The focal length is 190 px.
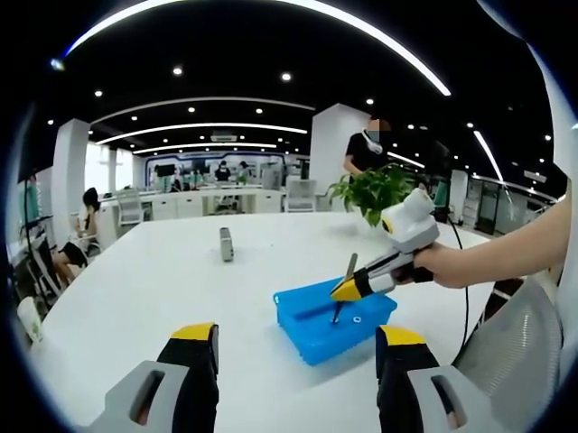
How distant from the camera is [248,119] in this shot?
4288mm

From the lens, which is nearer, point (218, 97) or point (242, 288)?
point (242, 288)

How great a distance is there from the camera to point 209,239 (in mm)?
652

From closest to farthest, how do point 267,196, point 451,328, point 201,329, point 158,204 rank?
point 201,329 → point 451,328 → point 158,204 → point 267,196

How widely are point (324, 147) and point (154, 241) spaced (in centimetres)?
339.3

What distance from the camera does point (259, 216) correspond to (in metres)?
1.065

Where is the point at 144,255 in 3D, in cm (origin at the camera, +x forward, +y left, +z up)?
(45.7, 49.4, -6.6)

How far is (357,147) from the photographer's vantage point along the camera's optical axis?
161.0 centimetres

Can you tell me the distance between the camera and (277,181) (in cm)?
354.3

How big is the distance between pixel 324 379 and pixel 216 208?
4658mm

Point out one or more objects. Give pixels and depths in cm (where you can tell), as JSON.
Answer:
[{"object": "container", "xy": [312, 341]}, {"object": "tweezers", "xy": [349, 267], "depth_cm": 27.4}]

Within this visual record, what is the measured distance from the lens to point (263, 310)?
12.50 inches

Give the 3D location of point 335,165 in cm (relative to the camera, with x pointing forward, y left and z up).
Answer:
(307.6, -60.5, 118.7)

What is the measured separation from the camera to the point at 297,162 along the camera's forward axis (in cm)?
533.1

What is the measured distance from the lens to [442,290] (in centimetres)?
37.6

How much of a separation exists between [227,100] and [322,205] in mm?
3097

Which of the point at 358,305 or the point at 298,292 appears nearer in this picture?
the point at 298,292

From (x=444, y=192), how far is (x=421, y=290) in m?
1.625
